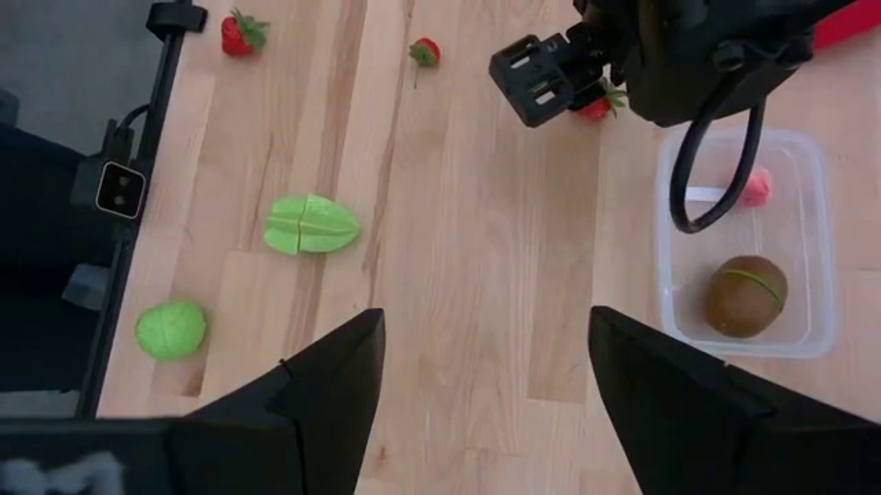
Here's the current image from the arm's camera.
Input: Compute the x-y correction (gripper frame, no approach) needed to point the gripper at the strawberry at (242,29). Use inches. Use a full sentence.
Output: Centering the claw on the strawberry at (242,29) means moving it 7.7 inches left and 4.1 inches up.
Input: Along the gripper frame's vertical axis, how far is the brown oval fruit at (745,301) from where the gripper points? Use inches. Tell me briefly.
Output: The gripper should go 3.7 inches down.
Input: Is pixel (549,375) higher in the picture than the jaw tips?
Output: No.
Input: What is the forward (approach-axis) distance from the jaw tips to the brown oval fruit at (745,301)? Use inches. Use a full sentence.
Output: Measured along the approach axis, the fingertips are short of the brown oval fruit at (745,301) by 7.7 inches.
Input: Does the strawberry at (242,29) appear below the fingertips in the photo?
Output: No.
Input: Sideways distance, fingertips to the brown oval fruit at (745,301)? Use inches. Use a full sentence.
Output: With respect to the gripper tips, the lateral displacement of the brown oval fruit at (745,301) is 8.4 inches right.
